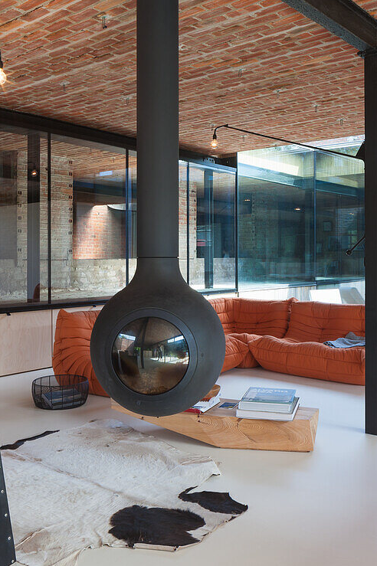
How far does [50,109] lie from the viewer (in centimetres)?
669

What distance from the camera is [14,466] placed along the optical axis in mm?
3669

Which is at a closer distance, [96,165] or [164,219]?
[164,219]

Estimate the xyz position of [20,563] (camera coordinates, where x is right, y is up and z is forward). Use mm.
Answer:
(-757, -1260, 2648)

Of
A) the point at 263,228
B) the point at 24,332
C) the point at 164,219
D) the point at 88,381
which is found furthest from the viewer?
the point at 263,228

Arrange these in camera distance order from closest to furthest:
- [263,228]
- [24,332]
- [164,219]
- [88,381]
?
[164,219], [88,381], [24,332], [263,228]

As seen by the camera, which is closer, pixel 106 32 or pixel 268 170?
pixel 106 32

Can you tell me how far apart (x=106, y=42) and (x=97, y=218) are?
3411 millimetres

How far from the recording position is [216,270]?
382 inches

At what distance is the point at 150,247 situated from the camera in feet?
9.24

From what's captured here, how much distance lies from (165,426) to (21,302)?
10.9ft

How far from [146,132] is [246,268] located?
7362 millimetres

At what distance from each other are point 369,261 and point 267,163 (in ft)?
20.0

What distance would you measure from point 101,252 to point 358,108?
3.79m

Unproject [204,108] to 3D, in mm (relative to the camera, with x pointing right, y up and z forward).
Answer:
(186, 2066, 6656)

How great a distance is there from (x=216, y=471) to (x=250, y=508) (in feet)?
1.60

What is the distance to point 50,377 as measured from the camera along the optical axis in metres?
5.90

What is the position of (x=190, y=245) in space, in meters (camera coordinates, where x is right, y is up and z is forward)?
(0.03, 0.62, 9.36)

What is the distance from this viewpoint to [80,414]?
4.90m

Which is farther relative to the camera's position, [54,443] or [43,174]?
[43,174]

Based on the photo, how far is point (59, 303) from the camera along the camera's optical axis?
721cm

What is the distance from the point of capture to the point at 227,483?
11.3ft

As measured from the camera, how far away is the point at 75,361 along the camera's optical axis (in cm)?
571
